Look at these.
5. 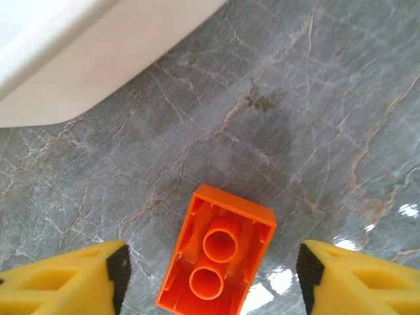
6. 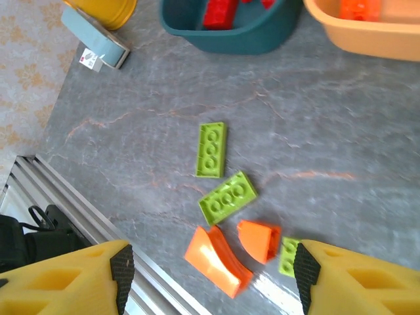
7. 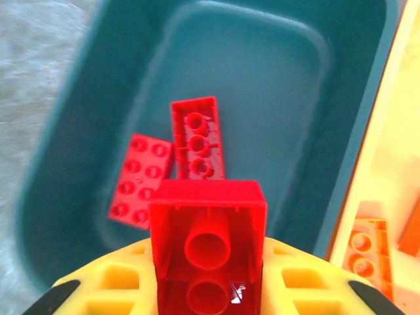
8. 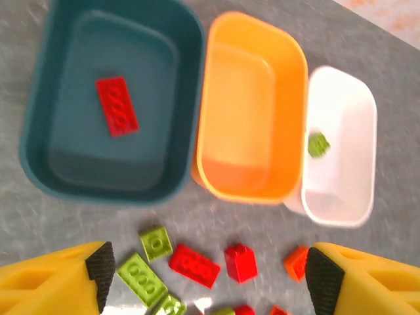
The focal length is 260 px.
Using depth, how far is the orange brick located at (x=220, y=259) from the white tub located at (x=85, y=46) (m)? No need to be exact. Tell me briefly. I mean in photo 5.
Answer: Approximately 0.08 metres.
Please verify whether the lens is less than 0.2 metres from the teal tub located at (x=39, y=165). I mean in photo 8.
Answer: no
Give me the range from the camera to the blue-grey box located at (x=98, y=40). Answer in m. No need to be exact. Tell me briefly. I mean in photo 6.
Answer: Depth: 0.40 metres.
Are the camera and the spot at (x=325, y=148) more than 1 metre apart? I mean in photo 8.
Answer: no
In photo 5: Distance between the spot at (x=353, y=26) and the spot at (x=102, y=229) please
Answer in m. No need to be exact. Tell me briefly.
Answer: approx 0.14 metres
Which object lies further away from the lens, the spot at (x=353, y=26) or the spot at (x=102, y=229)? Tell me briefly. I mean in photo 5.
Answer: The farther one is the spot at (x=102, y=229).
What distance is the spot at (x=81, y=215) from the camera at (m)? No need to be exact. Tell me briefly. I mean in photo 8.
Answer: I'd say 0.30 metres.
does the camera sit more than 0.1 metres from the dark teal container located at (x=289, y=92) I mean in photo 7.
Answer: yes
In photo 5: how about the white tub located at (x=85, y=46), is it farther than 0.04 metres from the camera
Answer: yes
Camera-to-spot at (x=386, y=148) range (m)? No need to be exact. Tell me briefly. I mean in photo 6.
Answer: Around 0.22 metres.
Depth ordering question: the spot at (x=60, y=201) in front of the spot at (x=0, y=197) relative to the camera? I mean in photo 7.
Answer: yes
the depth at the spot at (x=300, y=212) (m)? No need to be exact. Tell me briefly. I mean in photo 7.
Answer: It's 0.16 metres away.
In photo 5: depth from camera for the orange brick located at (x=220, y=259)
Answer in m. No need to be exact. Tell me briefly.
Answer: 0.09 metres or so.
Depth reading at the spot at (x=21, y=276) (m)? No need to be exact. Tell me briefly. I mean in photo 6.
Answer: 0.06 metres.
